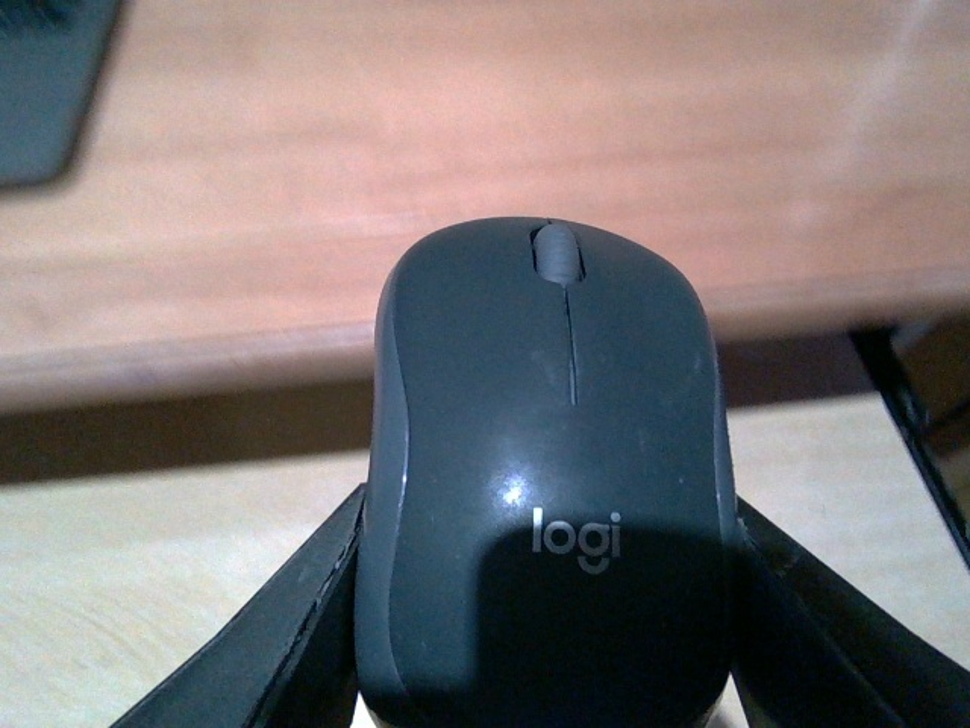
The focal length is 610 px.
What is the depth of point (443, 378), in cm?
8.6
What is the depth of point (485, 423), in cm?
8.3
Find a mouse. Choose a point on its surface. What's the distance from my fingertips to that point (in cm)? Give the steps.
Where the fingertips would meet: at (532, 507), depth ≈ 10.0 cm
Mouse: at (550, 522), depth ≈ 7.7 cm
Ahead = object depth - fingertip depth = 7.7 - 10.0 = -2.3 cm
Right of the fingertips ≈ 0.1 cm
Down from the fingertips ≈ -0.3 cm
Total distance = sqrt(ahead^2 + right^2 + down^2) = sqrt((-2.3)^2 + 0.1^2 + (-0.3)^2) = 2.3 cm
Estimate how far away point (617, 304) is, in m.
0.10
